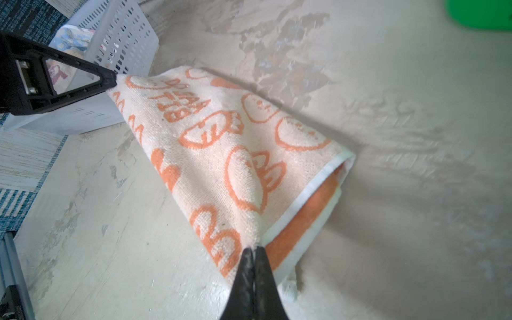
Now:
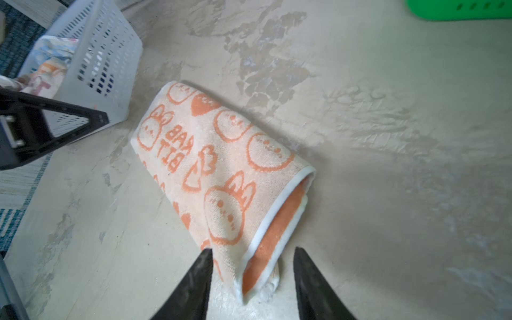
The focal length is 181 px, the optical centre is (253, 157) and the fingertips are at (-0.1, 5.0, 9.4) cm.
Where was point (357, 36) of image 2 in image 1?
[385, 43]
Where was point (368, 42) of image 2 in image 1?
[397, 50]
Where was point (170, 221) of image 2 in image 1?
[172, 223]
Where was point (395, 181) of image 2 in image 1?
[421, 209]
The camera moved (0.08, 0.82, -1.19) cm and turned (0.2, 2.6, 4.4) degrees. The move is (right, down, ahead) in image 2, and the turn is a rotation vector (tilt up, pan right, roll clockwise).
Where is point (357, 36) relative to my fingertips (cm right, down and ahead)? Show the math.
Same point in image 1: (385, 43)
Lens distortion: small
Corrected for the turn = (385, 43) rotated by (-0.2, -2.6, -4.4) degrees = (364, 38)
Parallax in x = 364 − 357 = 7 px, too small to triangulate
Estimated depth ≈ 19.0 cm
Right of the camera ≈ 11.0 cm
Down from the camera ≈ -11.9 cm
From the fingertips = (right, down, depth) − fingertips = (11.0, -11.9, 19.0) − (-0.1, 5.0, 9.4) = (11.1, -16.9, 9.6) cm
Between the fingers? no
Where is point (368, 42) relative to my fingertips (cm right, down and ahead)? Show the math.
Same point in image 1: (397, 50)
Lens distortion: small
Corrected for the turn = (397, 50) rotated by (-0.2, -2.6, -4.4) degrees = (376, 44)
Parallax in x = 376 − 368 = 8 px, too small to triangulate
Estimated depth ≈ 18.3 cm
Right of the camera ≈ 11.7 cm
Down from the camera ≈ -10.9 cm
From the fingertips = (right, down, depth) − fingertips = (11.7, -10.9, 18.3) − (-0.1, 5.0, 9.4) = (11.8, -15.9, 8.9) cm
Between the fingers? no
